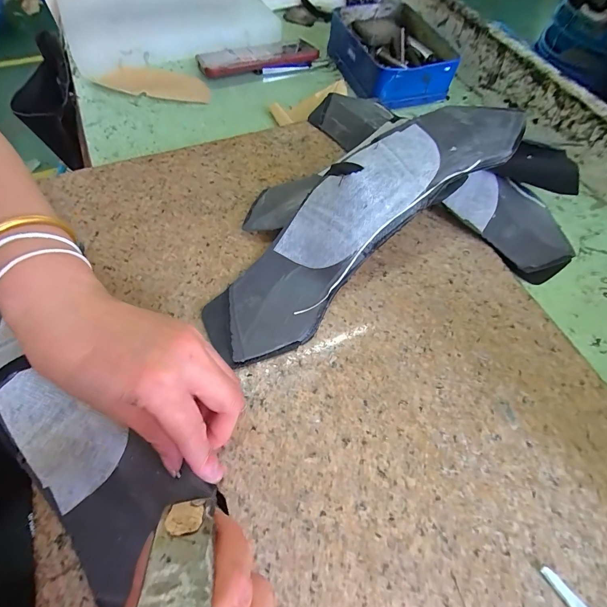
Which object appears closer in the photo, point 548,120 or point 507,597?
point 507,597

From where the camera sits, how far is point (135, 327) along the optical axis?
169mm

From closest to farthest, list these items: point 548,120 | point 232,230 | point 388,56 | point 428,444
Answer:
point 428,444 < point 232,230 < point 548,120 < point 388,56

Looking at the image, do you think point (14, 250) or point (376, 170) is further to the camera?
point (376, 170)

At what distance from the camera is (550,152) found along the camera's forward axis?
0.28m

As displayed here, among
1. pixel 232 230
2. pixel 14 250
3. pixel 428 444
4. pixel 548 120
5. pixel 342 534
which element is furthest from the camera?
pixel 548 120

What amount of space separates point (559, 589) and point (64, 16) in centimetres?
80.1

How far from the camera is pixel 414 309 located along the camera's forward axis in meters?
0.27

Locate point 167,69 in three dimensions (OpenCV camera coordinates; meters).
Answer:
(-0.196, -0.336, 0.450)

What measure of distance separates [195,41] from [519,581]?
2.211 ft

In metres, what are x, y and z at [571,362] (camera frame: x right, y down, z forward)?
(0.205, 0.046, 0.251)

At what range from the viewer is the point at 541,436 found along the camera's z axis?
225 millimetres

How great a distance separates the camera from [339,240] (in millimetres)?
252

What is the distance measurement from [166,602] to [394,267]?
257mm

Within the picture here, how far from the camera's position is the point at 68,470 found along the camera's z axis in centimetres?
18.6

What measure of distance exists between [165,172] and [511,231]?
346 millimetres

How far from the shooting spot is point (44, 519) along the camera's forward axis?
186mm

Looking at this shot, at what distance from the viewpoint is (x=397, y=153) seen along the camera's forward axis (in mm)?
251

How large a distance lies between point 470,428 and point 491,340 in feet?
0.24

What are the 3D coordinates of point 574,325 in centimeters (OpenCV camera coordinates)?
(24.4, 1.9, 29.4)

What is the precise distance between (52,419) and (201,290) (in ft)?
0.42

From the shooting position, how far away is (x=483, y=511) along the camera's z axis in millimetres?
203

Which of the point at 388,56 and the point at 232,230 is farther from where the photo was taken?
the point at 388,56
